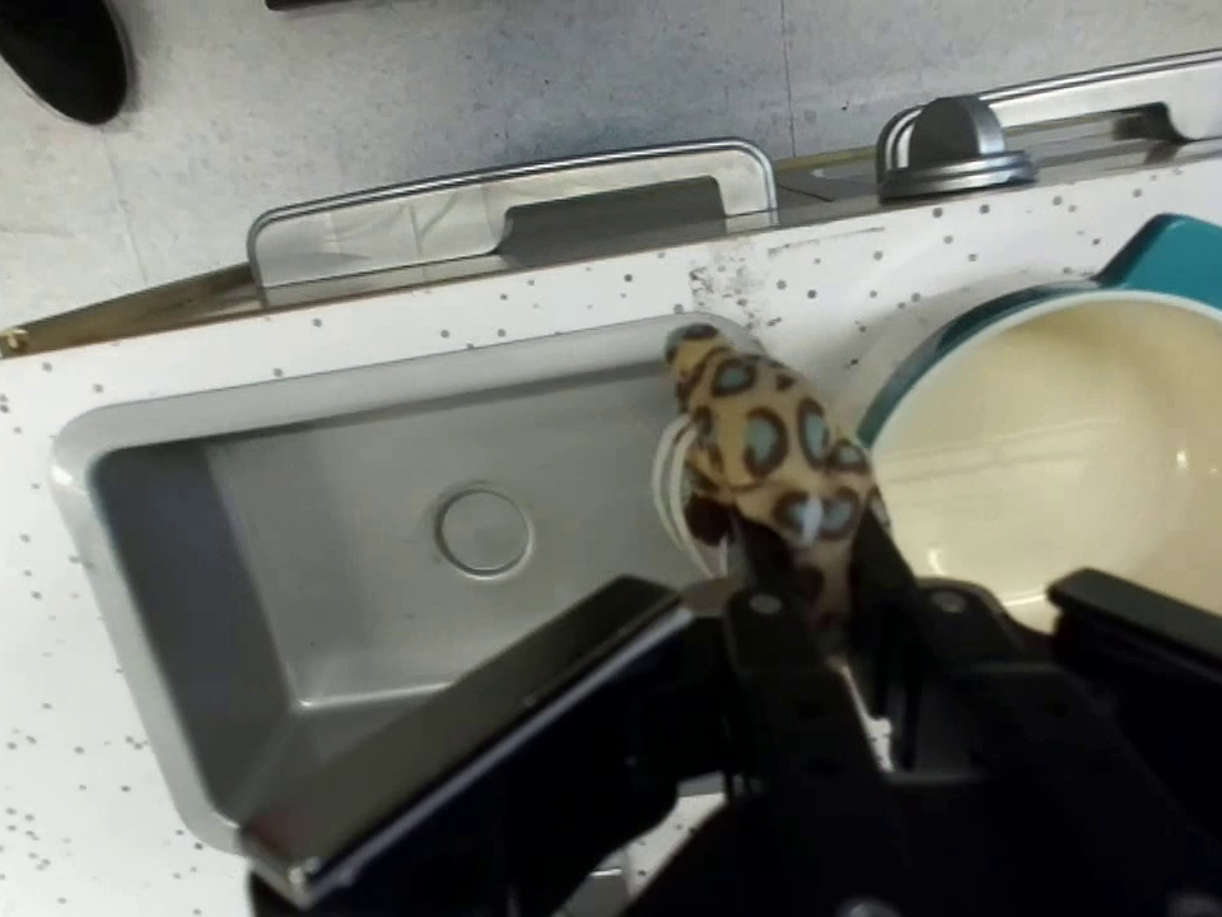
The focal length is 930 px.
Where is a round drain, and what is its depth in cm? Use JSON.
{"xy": [484, 530], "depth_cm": 40.6}
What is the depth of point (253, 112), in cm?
81.4
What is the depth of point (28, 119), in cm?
81.5
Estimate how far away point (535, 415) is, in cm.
38.7
